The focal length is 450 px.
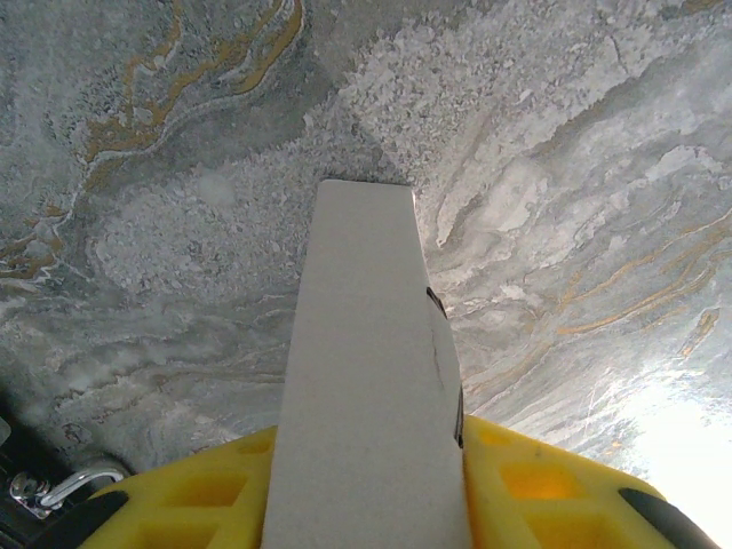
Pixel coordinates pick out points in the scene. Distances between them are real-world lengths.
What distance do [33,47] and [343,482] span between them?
13.7 centimetres

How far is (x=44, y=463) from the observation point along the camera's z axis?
0.254 m

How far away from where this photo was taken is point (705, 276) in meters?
0.146

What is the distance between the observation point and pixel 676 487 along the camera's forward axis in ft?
0.756

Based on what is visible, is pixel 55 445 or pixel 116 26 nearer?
pixel 116 26

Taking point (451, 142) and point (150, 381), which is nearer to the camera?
point (451, 142)

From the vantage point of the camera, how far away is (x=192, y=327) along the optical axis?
18.4 cm

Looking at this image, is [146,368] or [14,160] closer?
[14,160]

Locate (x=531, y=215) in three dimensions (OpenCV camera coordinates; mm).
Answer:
(51, -18, 138)

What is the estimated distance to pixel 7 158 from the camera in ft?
0.464

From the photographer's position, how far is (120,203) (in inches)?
5.84

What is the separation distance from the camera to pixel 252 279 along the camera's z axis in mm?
165

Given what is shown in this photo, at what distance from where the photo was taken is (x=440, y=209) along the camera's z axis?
0.457 ft

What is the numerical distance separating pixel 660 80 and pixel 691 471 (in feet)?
0.666

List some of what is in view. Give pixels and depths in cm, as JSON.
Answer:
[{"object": "box", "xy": [364, 319], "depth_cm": 9.1}]

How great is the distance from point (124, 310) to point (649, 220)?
194 mm

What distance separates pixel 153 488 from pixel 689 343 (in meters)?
0.182

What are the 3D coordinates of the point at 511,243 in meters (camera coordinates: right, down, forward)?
(0.047, -0.010, 0.145)
